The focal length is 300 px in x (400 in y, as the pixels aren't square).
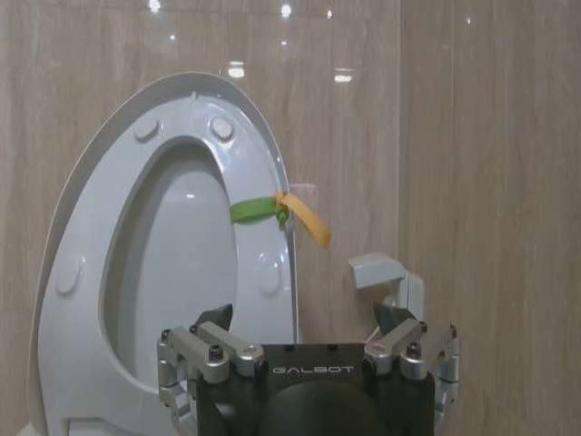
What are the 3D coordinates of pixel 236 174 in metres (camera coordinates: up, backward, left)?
(0.054, -0.465, 0.092)

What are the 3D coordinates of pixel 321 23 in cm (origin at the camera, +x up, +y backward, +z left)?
(40.5, -80.3, -7.6)

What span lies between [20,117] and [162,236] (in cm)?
62.4

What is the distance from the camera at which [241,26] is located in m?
0.795

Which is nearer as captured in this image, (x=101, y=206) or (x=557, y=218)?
(x=557, y=218)

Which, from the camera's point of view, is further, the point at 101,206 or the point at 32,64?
the point at 32,64

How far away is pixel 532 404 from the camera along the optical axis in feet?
1.240

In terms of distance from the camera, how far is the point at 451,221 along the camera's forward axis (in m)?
0.545

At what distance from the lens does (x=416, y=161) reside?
0.695 metres

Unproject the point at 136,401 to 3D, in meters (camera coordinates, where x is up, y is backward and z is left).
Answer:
(-0.195, -0.413, 0.225)

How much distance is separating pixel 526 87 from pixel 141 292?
2.008 ft

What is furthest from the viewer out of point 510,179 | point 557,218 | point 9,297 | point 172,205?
point 9,297

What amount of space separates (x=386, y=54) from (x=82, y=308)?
31.82 inches

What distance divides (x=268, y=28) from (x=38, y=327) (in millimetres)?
700

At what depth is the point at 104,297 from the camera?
17.13 inches

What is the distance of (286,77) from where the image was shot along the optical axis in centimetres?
78.9

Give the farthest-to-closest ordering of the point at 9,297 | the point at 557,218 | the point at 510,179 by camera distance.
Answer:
the point at 9,297 > the point at 510,179 > the point at 557,218

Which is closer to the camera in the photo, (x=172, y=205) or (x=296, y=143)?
(x=172, y=205)

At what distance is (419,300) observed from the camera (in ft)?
2.039

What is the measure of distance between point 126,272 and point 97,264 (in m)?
0.044

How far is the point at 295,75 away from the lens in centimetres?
79.0

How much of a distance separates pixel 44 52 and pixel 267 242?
80.1 cm

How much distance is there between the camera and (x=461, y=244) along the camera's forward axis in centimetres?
51.7
